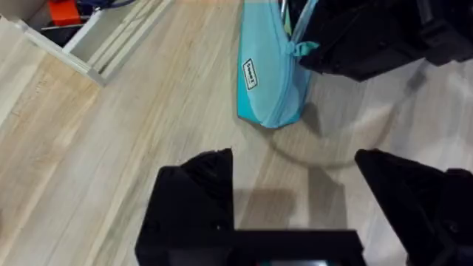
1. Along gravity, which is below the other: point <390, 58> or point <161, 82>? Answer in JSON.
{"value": "point <161, 82>"}
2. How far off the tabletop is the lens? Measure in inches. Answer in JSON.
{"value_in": 12.7}
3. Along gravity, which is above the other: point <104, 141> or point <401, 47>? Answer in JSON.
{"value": "point <401, 47>"}
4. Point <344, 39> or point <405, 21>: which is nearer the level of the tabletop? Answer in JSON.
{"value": "point <344, 39>"}
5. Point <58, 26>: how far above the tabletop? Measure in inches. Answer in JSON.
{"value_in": 1.3}
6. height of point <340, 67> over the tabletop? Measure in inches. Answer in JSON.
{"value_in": 5.5}
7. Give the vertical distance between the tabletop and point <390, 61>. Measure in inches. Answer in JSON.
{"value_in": 6.0}
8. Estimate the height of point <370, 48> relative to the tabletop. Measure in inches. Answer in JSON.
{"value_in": 6.2}
